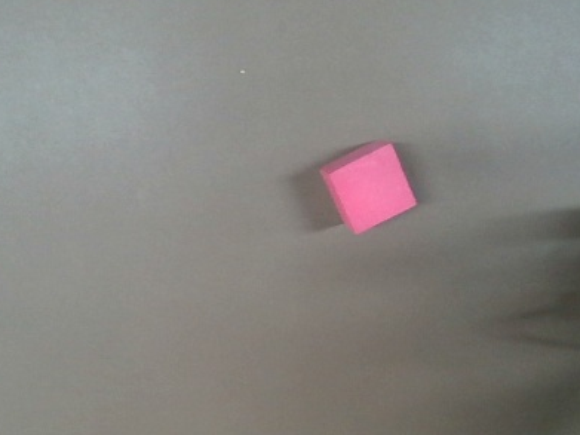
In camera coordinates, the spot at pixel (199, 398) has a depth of 58.6 cm.
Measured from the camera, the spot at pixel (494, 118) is 55.9 cm away.
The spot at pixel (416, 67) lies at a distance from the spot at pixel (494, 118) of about 9.0 cm.
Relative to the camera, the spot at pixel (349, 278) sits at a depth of 57.5 cm.
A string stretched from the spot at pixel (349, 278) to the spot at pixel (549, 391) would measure 25.6 cm.
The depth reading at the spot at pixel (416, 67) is 54.7 cm.
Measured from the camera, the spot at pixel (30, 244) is 54.9 cm away.
